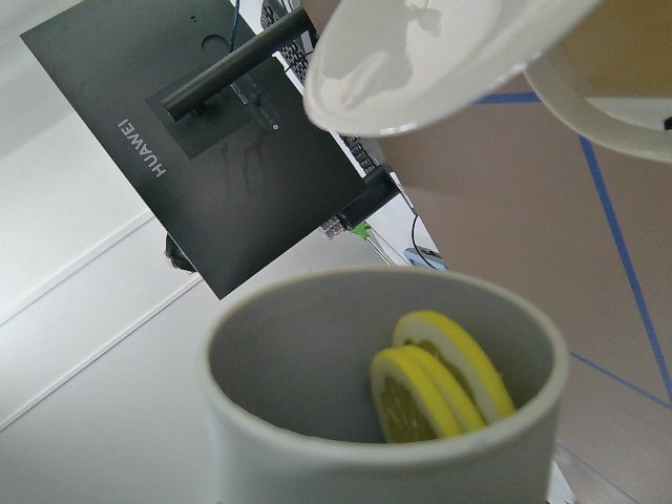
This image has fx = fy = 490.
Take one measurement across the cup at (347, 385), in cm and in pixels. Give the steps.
Real span ≈ 7.5 cm
Edge pixels: (204, 385), (564, 385)
Apparent span = 564 − 204 = 360 px
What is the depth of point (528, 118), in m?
0.44
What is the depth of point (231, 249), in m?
0.79
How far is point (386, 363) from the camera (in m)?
0.13
